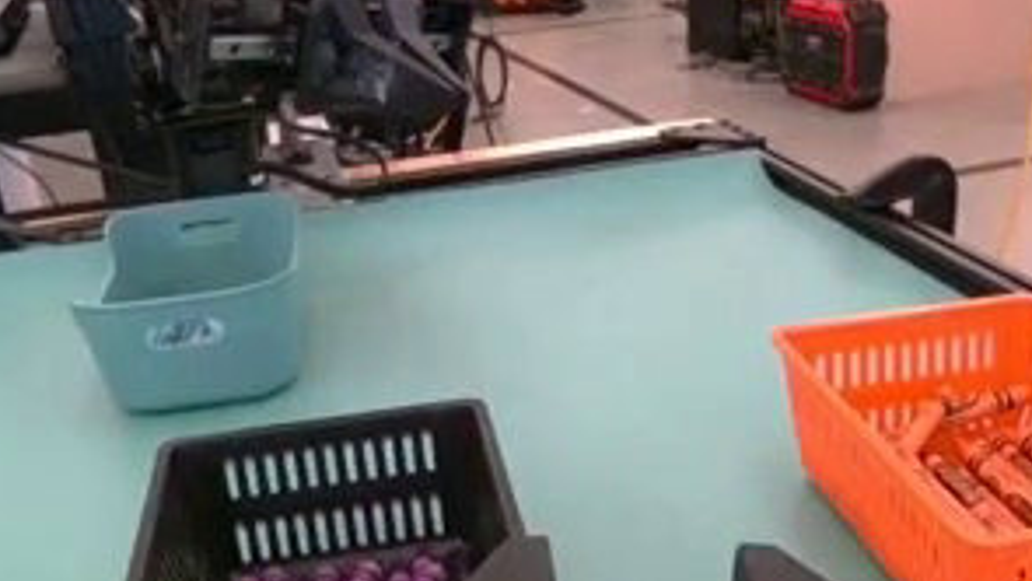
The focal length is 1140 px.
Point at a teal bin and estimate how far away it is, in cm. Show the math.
Pixel: (190, 323)
Endpoints: (75, 316), (297, 292)
Apparent span = √((297 - 75)² + (316 - 292)²) = 223 px
Physical span ≈ 9.9 cm
Distance from the camera = focal length · physical span / apparent span = 1140 · 9.9 / 223 = 50.6 cm
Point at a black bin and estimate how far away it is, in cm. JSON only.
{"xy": [376, 481], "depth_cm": 40.4}
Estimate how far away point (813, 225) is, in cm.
70.2
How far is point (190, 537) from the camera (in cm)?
37.5
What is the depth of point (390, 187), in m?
0.796
